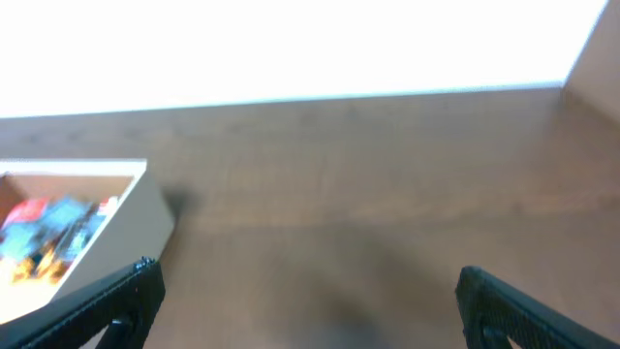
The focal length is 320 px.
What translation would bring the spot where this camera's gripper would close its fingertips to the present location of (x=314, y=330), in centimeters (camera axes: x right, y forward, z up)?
(0.7, 20.2, -11.4)

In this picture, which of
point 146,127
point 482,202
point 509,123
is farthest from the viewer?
point 146,127

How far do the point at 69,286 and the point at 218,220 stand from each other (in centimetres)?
18.6

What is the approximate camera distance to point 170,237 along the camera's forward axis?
39.2 centimetres

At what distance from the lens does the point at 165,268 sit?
35.8 centimetres

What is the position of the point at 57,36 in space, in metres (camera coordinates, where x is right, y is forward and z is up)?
(-0.458, 0.572, 0.251)

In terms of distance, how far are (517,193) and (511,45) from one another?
35.2 cm

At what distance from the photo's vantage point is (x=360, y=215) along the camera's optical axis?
40.6 centimetres

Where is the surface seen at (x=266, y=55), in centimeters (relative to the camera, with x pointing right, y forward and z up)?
(-7.8, 60.5, 22.6)

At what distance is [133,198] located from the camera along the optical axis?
1.041ft

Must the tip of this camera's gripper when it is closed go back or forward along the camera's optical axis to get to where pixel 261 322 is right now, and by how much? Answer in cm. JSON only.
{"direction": "forward", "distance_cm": 21.0}

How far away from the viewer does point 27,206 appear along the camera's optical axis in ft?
1.185

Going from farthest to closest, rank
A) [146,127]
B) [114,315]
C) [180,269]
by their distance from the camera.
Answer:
1. [146,127]
2. [180,269]
3. [114,315]

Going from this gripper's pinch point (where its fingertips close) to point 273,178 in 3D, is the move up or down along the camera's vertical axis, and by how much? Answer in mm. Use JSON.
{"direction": "up", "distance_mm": 26}

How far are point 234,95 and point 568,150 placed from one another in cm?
59.8

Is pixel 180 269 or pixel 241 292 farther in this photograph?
pixel 180 269

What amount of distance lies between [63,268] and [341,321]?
26.5cm

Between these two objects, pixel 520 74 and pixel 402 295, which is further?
pixel 520 74

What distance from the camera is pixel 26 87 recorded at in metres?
0.632

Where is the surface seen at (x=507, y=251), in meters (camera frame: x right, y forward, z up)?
(0.226, 0.352, -0.088)

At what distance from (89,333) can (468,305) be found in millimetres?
96

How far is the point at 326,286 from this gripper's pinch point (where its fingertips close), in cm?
25.2

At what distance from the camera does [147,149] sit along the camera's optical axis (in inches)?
21.46

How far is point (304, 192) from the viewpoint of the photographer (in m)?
0.443

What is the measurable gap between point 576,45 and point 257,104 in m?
0.644

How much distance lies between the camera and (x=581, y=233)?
36.7 cm

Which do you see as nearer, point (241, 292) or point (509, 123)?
point (241, 292)
